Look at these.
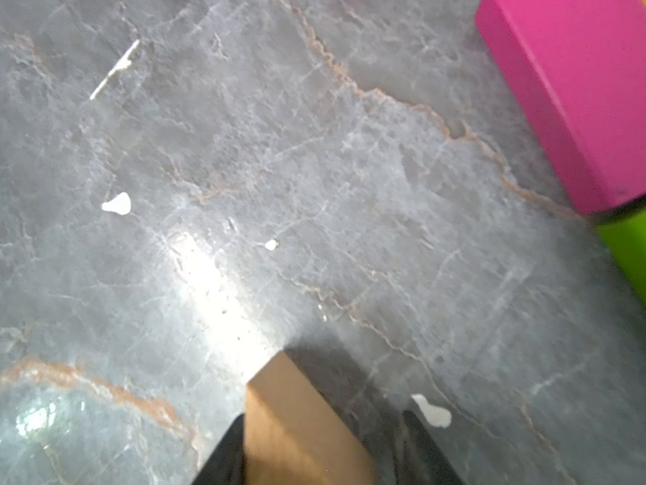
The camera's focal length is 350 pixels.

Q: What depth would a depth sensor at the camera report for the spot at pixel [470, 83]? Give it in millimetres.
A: Roughly 99 millimeters
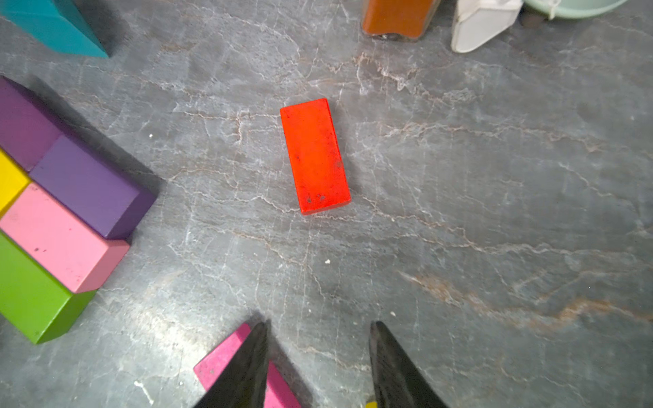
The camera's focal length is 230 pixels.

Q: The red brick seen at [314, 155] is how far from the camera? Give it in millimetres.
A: Roughly 132 millimeters
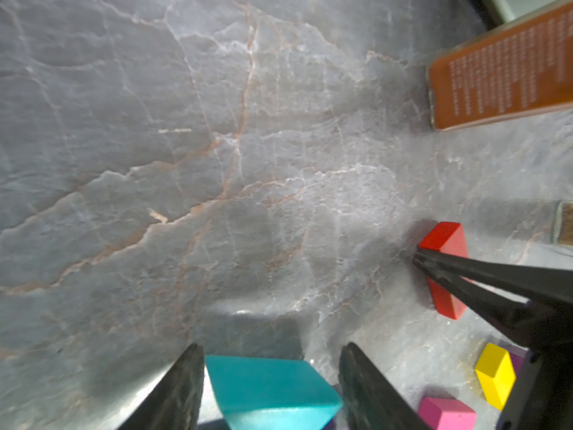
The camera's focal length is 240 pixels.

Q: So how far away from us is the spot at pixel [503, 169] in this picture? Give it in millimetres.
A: Roughly 225 millimeters
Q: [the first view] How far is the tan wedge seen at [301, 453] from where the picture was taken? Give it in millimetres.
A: Roughly 76 millimeters
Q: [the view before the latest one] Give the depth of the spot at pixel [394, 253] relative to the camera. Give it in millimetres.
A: Roughly 138 millimeters
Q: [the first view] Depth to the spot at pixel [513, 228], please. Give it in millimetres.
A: Roughly 96 millimeters
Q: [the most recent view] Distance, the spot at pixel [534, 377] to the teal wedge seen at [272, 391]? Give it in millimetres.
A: Roughly 142 millimeters
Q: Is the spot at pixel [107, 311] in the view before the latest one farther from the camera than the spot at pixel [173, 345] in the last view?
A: Yes
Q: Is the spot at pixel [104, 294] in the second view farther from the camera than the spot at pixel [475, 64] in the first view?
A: Yes
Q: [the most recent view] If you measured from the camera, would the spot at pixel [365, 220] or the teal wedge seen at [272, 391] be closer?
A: The teal wedge seen at [272, 391]
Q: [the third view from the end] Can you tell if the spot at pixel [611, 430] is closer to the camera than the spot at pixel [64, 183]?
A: Yes
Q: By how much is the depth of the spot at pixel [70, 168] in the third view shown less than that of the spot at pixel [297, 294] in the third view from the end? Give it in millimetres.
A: 34 millimeters
